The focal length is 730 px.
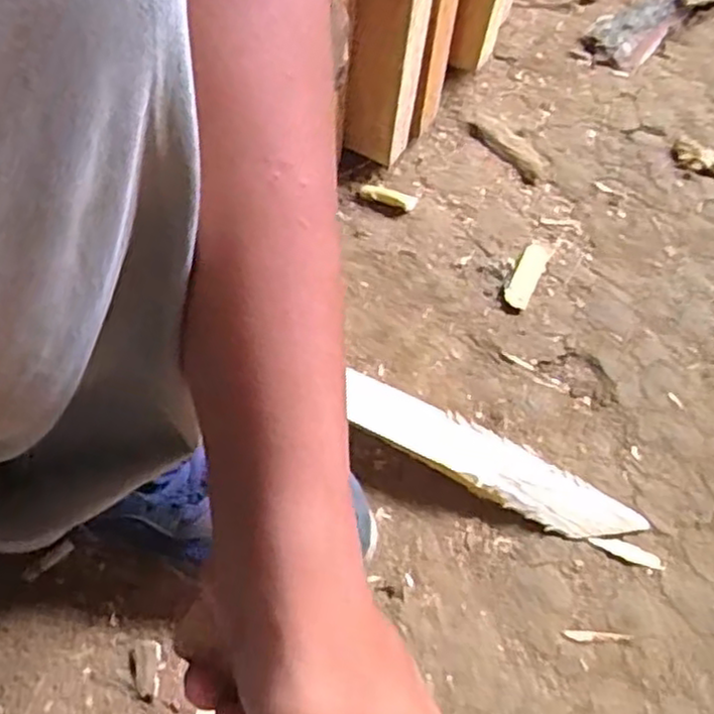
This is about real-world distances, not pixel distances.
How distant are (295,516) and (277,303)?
0.197 ft

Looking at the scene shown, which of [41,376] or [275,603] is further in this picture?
[275,603]

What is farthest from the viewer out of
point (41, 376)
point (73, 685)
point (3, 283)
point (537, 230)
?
point (537, 230)

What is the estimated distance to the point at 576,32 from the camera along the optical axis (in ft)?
2.252

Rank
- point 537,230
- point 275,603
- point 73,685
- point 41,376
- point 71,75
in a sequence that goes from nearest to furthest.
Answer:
1. point 71,75
2. point 41,376
3. point 275,603
4. point 73,685
5. point 537,230

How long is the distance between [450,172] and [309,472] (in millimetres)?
473

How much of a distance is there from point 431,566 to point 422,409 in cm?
10.8

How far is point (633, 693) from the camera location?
0.467 meters

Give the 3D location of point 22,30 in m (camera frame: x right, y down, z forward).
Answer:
(-0.044, -0.043, 0.096)

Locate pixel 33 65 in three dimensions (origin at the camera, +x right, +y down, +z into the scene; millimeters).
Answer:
(-45, -41, 102)

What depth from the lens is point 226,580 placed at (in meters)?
0.229

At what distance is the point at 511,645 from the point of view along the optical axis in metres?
0.482

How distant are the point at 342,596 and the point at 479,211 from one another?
0.457 m

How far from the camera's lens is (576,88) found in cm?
66.6

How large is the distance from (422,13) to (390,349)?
242mm

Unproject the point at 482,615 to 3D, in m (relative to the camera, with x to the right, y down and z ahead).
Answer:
(0.084, 0.173, 0.490)

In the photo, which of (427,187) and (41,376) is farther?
(427,187)

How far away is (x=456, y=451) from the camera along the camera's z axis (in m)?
0.502

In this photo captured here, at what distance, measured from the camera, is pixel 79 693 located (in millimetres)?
461

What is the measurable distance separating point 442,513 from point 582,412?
0.131 m

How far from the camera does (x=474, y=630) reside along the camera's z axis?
1.592ft

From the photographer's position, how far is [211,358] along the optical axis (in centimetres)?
21.8

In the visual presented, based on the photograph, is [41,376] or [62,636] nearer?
[41,376]
